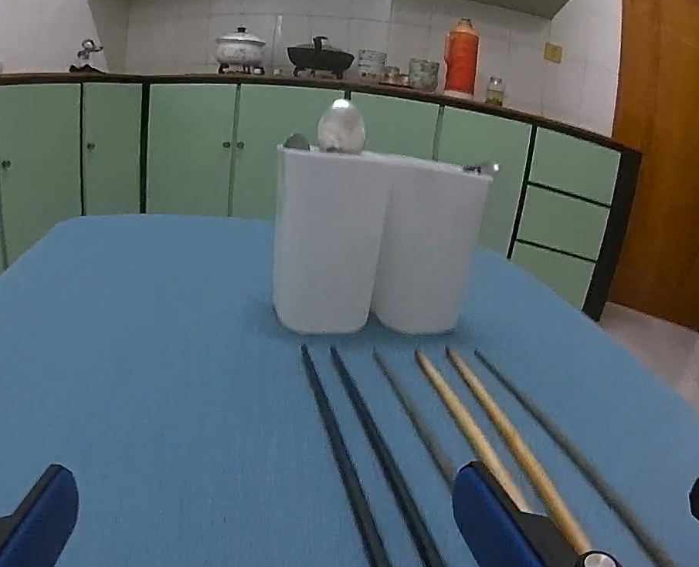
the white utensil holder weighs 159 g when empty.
> Does the gap between the lens and the blue tablecloth at 140,424 exceed 0.45 meters? Answer yes or no.
No.
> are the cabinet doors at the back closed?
yes, they're closed
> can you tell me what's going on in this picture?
a gripper is over a blue table with a row of chopsticks and a white utensil holder on it, in a kitchen with green cabinets.
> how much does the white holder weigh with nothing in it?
159 g
> Estimate depth: the spot at pixel 52,51. Report lengths in m. A rough figure will do.
1.80 meters or so.
> Using depth, how far is the spoon bowl at 342,127 from the grey chopstick at 412,413 (m)? A rough figure will do.
0.21 meters or so.
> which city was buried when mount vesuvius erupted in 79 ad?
pompeii
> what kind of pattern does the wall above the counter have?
it has a grid of pale tiles with visible lines between them.
> Measured from the camera, is the grey chopstick at 412,413 farther than the white two-compartment utensil holder at 374,246? Answer yes or no.
No.
